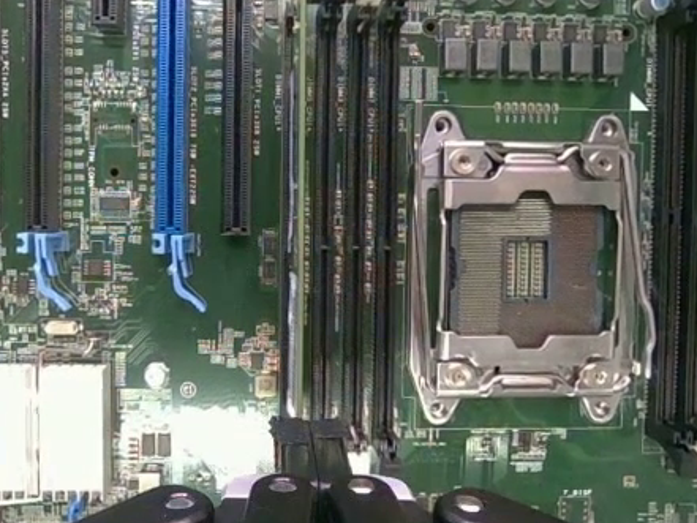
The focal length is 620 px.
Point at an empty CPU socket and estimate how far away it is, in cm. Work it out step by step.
Location: (525, 261)
Endpoints: (531, 144), (531, 394)
Size in pixels = 394 − 144 = 250 px
True size ≈ 8.2 cm
Distance = focal length × true size ÷ size in pixels = 620 × 8.2 ÷ 250 = 20.3 cm
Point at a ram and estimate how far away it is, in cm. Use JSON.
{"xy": [291, 206], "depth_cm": 20.2}
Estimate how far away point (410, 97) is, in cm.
20.4
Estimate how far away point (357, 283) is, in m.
0.20
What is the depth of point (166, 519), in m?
0.10
